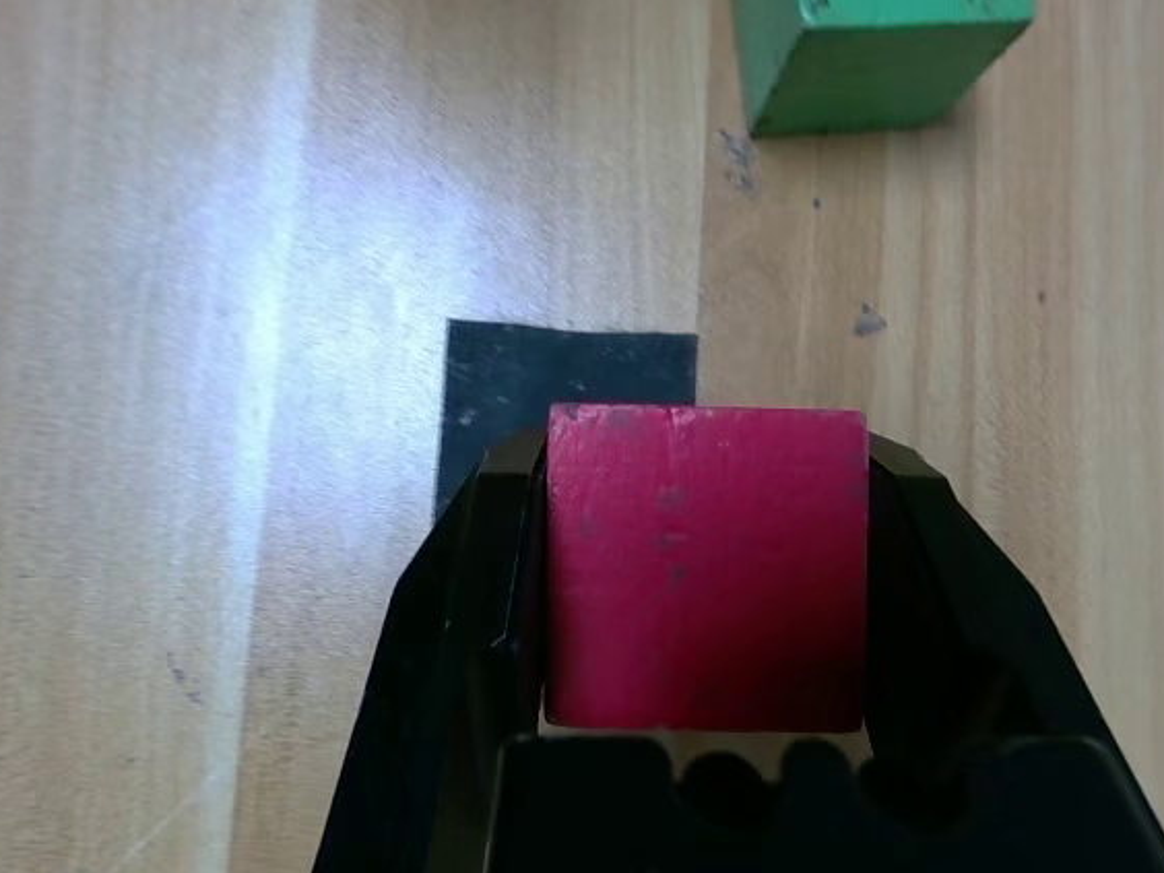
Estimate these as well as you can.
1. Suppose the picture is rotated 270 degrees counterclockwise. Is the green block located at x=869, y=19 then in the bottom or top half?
bottom
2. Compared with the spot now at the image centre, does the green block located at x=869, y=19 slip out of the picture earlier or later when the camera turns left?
earlier
